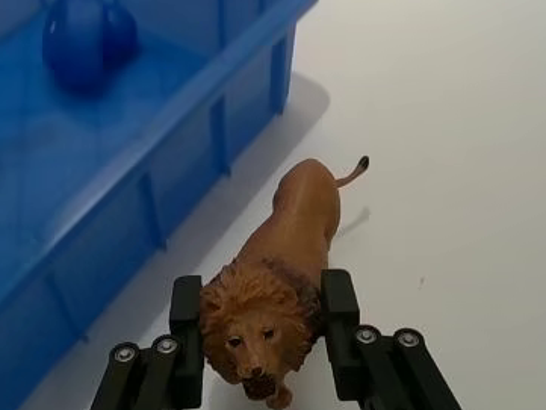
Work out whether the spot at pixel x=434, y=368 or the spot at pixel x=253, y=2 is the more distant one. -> the spot at pixel x=253, y=2
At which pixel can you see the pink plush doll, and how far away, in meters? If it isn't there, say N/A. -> N/A
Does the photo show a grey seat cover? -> no
